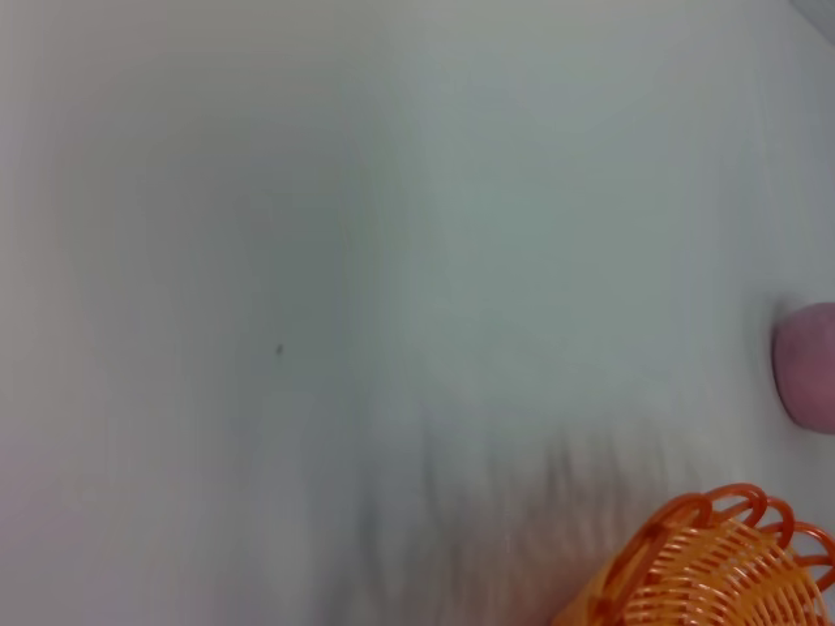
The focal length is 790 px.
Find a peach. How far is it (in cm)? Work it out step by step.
Pixel: (808, 365)
Edges: (802, 307), (802, 427)
Size in pixels = 427 - 307 = 120 px
True size ≈ 5.5 cm
Depth = focal length × true size / size in pixels = 790 × 5.5 / 120 = 36.2 cm
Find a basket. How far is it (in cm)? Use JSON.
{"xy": [711, 560], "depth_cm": 21.9}
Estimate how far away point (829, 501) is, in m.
0.388
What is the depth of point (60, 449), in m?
0.141
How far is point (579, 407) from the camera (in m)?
0.257
